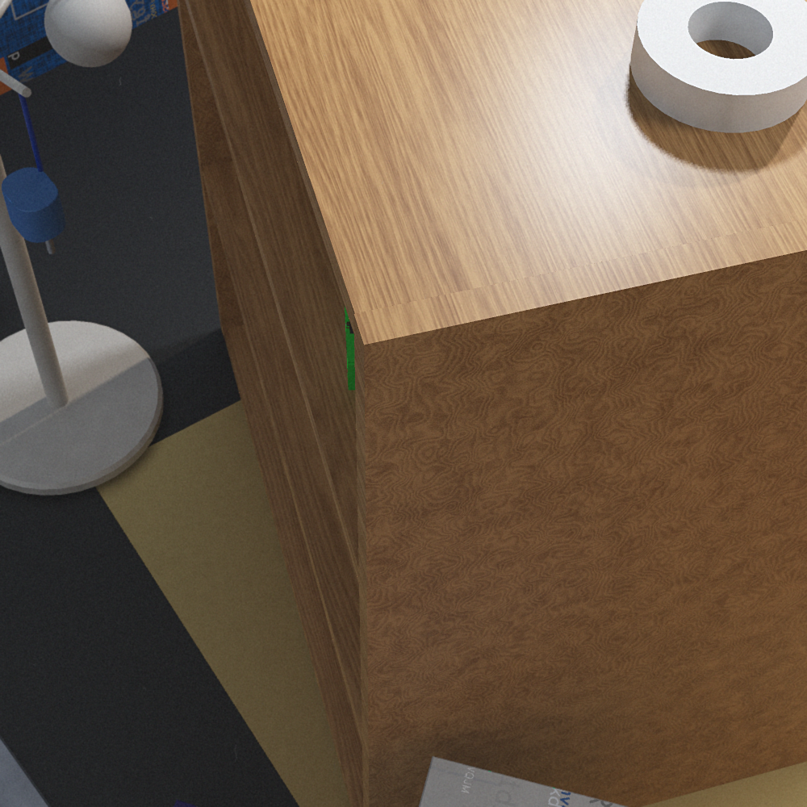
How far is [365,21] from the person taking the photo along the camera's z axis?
0.606 metres

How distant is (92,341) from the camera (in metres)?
1.190

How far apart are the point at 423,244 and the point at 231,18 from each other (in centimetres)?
38.5

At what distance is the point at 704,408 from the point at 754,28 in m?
0.148

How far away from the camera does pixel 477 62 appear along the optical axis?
59.3 cm

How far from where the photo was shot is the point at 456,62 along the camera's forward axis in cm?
59.3

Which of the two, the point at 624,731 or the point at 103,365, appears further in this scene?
the point at 103,365

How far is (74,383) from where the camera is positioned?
1167mm

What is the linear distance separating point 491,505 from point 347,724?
16.91 inches

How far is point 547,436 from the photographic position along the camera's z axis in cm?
59.3

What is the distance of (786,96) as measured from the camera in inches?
22.25

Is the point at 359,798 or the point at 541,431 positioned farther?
the point at 359,798

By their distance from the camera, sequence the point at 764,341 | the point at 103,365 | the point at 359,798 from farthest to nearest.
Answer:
the point at 103,365 > the point at 359,798 > the point at 764,341

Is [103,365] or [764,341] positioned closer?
[764,341]

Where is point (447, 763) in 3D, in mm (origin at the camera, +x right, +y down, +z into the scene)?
(23, 184, 788)

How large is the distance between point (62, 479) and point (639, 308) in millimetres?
671

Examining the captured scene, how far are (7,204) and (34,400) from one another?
0.327 meters

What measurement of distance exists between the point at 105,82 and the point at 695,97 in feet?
2.992

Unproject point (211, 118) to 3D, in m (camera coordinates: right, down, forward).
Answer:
(-0.127, -0.189, 1.019)

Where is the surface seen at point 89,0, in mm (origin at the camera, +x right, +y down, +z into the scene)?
(-202, -259, 990)

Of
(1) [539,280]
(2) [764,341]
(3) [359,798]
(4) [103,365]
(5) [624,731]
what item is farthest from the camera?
(4) [103,365]

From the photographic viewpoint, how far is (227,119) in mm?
826

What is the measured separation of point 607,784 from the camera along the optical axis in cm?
94.2
